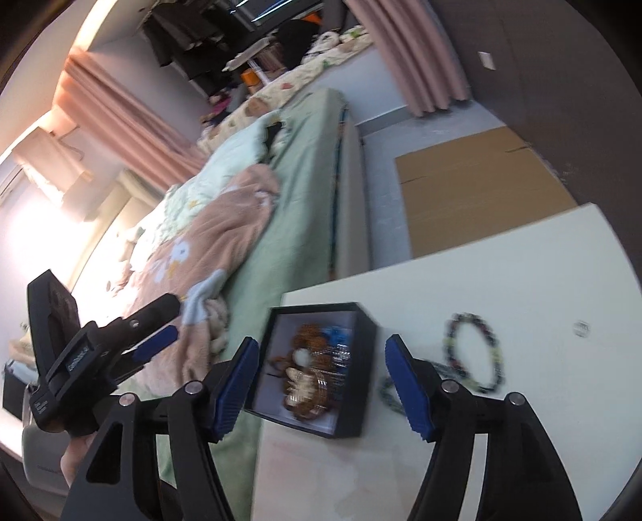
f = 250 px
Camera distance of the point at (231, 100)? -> Approximately 174.7 cm.
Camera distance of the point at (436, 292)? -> Approximately 23.2 cm.
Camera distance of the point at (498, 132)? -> Approximately 83.8 cm.
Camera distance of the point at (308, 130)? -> Approximately 78.4 cm.
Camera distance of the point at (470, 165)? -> Approximately 85.7 cm.
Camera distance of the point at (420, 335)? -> Approximately 22.0 cm.
